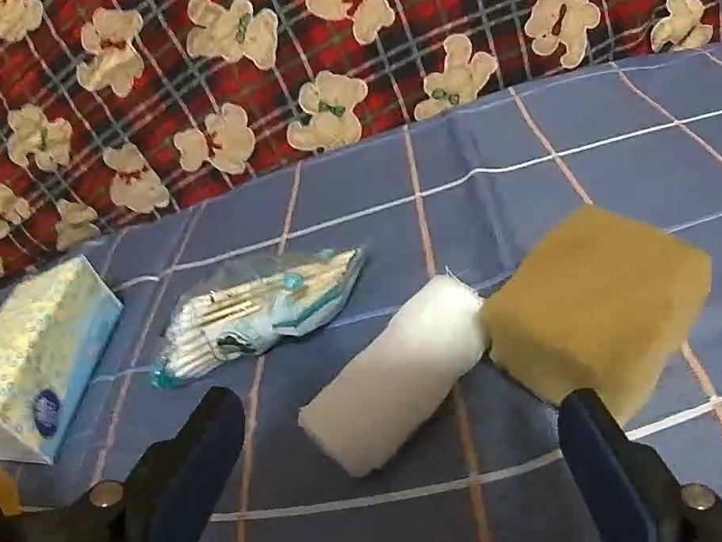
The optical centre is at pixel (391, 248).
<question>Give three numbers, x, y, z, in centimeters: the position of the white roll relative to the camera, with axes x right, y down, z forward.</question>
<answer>(-0.2, 3.8, 16.3)</answer>
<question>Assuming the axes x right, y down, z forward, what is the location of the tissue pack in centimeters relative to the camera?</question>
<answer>(-20.8, 5.2, 21.6)</answer>
